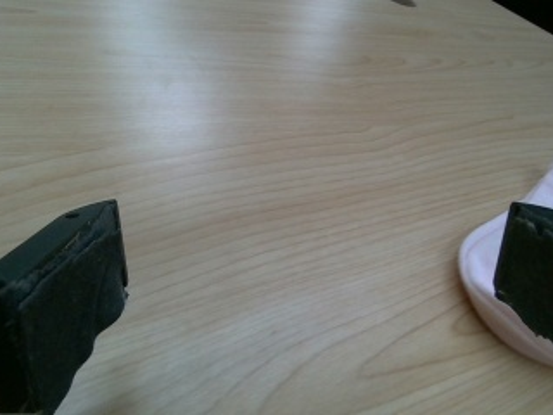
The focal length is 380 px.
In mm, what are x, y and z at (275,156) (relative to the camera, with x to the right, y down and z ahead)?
(-1, -27, 201)

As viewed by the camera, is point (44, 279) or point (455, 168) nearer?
point (44, 279)

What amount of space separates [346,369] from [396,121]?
0.605 feet

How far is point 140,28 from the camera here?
0.860 ft

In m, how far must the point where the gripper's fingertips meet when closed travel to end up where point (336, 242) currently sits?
0.059

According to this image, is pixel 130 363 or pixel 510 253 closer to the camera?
pixel 510 253

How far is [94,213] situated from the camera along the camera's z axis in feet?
0.254

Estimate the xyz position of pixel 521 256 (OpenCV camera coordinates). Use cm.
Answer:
(5.2, 1.1, 8.0)

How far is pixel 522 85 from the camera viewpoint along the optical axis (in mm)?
380

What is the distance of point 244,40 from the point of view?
0.290 m

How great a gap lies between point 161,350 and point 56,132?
0.384 ft

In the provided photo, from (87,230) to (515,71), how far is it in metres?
0.471

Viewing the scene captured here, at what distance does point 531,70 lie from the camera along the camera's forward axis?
0.425m

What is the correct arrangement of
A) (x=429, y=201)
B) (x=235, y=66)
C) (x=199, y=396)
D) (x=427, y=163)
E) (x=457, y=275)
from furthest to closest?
(x=235, y=66) > (x=427, y=163) > (x=429, y=201) > (x=457, y=275) > (x=199, y=396)

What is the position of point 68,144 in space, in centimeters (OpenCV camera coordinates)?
(-9.5, -2.9, 16.9)

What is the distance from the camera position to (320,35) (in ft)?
1.102

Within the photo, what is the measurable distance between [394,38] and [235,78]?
0.217 meters

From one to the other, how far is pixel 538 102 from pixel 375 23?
178mm

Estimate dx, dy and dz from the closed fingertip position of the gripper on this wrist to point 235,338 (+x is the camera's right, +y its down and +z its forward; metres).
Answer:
(-0.022, 0.037, 0.014)

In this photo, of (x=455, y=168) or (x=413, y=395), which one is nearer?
(x=413, y=395)

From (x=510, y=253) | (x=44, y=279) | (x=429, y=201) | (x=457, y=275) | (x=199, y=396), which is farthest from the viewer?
(x=429, y=201)

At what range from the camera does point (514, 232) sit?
81mm

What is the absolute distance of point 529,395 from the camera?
142 millimetres

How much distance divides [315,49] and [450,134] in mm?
128

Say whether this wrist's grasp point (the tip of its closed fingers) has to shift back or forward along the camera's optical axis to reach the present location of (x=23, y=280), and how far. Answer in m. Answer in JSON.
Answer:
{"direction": "back", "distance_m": 0.058}

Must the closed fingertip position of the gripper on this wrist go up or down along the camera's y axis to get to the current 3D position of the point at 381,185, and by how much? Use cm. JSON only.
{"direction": "up", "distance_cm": 1.9}

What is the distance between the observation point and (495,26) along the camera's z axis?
1.710 feet
